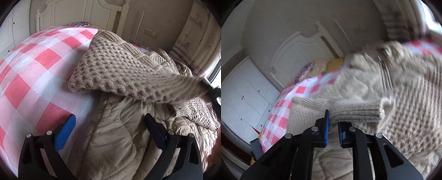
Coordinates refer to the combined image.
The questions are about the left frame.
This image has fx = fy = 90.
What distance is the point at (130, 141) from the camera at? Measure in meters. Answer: 0.088 m
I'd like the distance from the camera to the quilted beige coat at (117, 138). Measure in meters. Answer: 0.088 m
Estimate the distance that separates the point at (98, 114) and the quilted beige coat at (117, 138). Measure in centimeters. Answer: 4.0 cm
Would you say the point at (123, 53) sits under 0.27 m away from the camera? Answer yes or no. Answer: yes
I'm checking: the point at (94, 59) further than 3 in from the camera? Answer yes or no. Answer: yes
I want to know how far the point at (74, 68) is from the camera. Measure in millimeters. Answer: 167 mm
